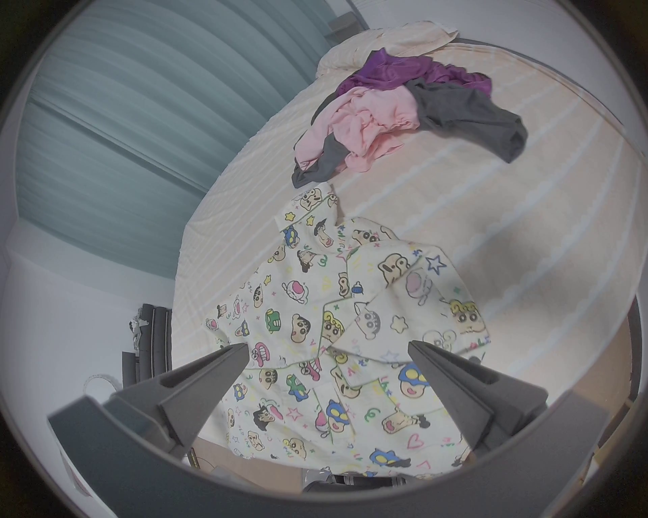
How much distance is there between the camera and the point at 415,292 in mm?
202

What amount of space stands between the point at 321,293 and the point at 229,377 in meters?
0.209

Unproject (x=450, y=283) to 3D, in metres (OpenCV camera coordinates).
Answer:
(0.156, 0.030, 0.186)

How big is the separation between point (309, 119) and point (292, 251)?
1.736 feet

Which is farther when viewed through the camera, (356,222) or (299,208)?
(299,208)

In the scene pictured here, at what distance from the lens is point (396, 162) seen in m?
0.284

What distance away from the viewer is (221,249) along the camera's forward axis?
0.592 m

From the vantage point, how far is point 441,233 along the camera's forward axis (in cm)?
21.0

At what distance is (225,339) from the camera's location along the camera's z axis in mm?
406

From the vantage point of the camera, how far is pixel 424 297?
0.194 m

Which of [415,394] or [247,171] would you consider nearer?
[415,394]

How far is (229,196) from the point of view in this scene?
2.423 ft

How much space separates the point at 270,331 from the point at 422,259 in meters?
0.299

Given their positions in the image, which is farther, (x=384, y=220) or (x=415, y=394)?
(x=384, y=220)

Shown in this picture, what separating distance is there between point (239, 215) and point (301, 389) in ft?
1.878

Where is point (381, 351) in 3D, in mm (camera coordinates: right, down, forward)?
(74, 118, 202)

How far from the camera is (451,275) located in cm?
18.9

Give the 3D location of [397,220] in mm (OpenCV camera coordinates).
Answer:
(114, -59, 253)

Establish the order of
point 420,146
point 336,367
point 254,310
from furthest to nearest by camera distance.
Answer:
point 254,310 > point 420,146 > point 336,367

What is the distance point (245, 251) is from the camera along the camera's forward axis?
478 millimetres

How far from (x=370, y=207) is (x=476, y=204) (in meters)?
0.165

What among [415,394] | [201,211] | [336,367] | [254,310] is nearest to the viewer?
[415,394]

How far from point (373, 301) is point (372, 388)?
0.118m
